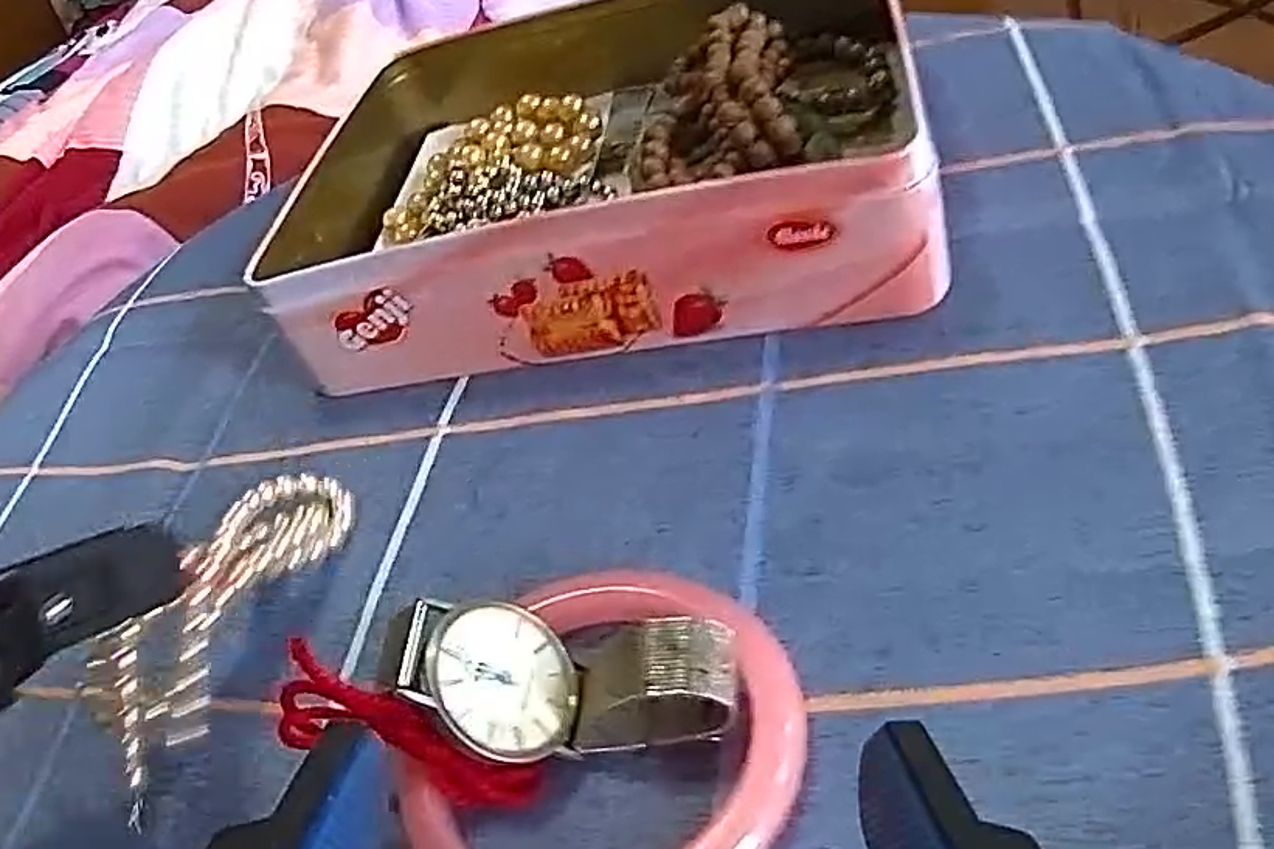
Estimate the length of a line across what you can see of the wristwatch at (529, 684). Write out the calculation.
Physical span: about 6.1 cm
Edges: (386, 673), (737, 701)
Span in pixels = sqrt((737 - 386)^2 + (701 - 673)^2) = 352 px
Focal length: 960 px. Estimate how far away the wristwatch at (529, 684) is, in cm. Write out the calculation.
Distance = focal length * physical span / span in pixels = 960 * 6.1 / 352 = 16.6 cm
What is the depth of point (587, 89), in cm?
35.5
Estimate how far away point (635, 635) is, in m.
0.174
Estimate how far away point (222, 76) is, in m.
0.819
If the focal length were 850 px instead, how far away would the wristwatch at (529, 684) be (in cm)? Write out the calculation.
Distance = focal length * physical span / span in pixels = 850 * 6.1 / 352 = 14.7 cm
